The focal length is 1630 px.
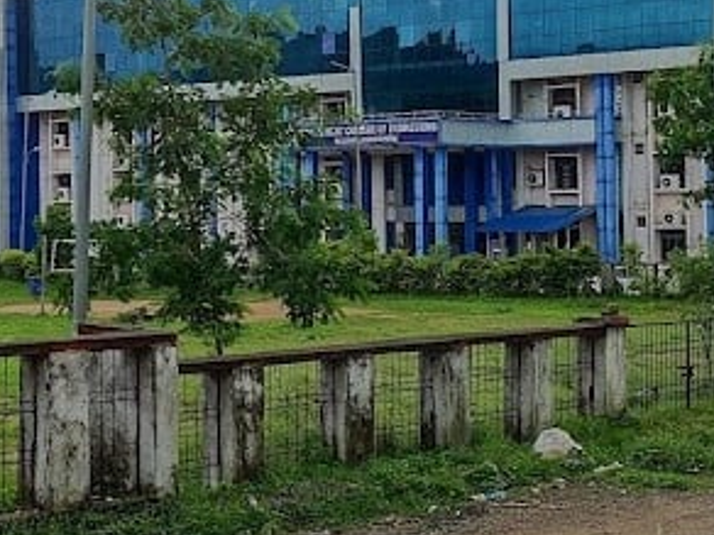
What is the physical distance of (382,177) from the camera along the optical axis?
2553 inches

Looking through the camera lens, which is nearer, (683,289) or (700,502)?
(700,502)

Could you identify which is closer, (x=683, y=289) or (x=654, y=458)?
(x=654, y=458)

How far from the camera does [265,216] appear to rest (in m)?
15.0

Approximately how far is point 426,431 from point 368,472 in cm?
124

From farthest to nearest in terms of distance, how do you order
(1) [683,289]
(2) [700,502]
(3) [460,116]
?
1. (3) [460,116]
2. (1) [683,289]
3. (2) [700,502]

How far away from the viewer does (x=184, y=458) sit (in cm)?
1257

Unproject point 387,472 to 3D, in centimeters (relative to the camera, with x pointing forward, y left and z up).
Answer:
(1297, -25, -161)

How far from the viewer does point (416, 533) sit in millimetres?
11644

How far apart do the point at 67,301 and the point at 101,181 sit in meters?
57.6

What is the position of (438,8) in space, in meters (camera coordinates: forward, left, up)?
(63.75, -3.23, 10.23)

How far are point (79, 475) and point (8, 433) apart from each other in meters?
3.37

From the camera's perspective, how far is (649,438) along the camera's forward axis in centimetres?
1555

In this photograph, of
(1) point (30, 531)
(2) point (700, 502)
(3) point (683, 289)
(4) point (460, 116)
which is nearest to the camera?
(1) point (30, 531)

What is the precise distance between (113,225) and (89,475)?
13.0ft

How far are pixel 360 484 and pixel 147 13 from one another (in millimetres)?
5286

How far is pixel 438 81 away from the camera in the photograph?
63886 millimetres

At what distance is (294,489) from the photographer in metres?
12.4

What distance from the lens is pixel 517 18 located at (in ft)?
201

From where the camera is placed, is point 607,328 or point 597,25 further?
point 597,25

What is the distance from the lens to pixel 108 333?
12.2 m

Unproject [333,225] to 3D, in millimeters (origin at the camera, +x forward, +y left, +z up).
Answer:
(15117, 212, 387)

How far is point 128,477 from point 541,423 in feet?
15.6
